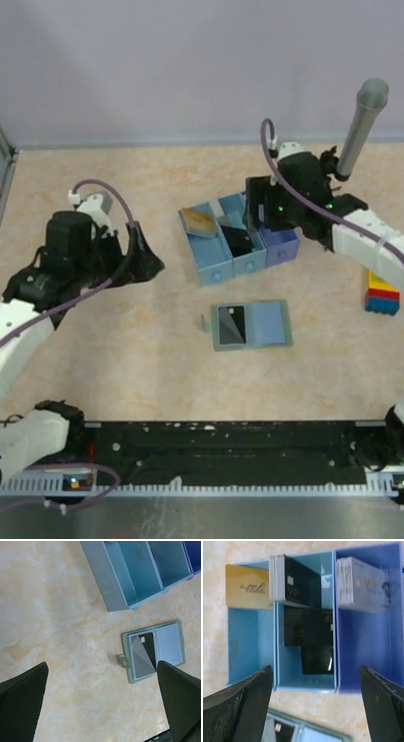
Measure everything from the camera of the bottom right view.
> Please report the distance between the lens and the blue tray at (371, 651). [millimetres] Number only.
266
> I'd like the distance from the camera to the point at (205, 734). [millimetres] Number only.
63
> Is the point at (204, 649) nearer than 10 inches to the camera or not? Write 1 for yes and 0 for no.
0
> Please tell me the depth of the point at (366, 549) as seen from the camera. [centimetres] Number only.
20.8
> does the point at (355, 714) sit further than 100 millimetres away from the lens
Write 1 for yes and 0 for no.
1
